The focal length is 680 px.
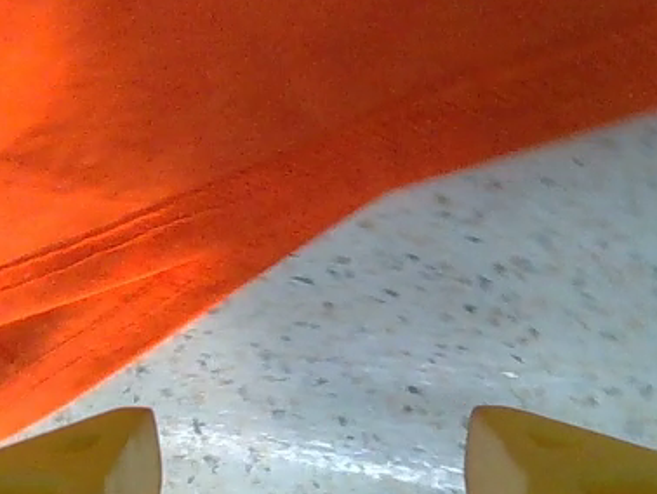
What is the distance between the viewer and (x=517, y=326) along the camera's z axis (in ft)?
0.526

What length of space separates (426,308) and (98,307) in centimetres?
9.4

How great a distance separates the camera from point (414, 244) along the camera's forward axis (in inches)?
6.47

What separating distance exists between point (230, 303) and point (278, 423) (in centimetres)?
3.5

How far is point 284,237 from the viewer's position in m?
0.173

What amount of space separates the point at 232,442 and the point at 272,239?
0.060 metres

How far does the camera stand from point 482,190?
0.514 ft

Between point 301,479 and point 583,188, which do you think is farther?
point 301,479

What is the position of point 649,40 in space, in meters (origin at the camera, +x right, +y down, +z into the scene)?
(0.065, -0.042, 0.137)

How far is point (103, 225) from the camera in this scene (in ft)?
0.607

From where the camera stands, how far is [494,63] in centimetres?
14.7

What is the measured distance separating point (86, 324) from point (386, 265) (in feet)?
0.299

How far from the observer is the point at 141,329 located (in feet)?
0.630

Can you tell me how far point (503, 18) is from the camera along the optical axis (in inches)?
5.66

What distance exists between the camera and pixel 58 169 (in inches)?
7.21

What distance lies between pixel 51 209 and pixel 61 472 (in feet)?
0.428

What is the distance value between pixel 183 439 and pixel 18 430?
0.059m

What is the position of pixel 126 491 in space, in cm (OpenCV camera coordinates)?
(-2.4, 2.8, 8.0)

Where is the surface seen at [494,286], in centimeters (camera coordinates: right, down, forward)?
(3.8, 0.9, 16.0)

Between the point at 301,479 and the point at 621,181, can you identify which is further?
the point at 301,479
